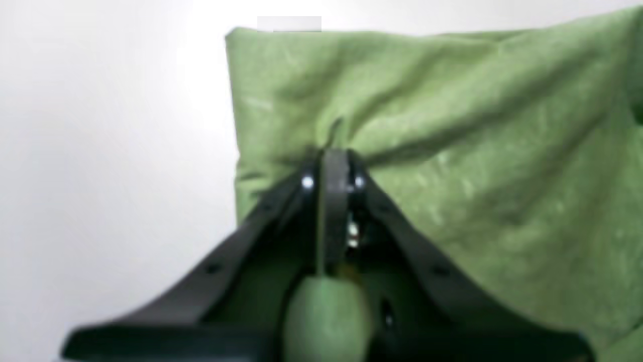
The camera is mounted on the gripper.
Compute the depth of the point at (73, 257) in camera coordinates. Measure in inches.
4.5 inches
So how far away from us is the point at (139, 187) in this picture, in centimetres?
11.9 centimetres
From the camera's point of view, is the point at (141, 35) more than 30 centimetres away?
no
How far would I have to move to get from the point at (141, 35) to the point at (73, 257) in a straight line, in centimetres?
10.2 centimetres
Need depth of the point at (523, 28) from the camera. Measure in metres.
0.135 metres
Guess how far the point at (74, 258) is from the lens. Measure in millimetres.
115 millimetres
